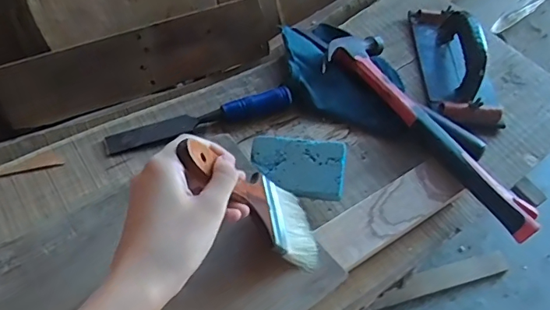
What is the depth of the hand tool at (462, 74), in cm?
64.7
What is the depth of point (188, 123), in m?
0.529
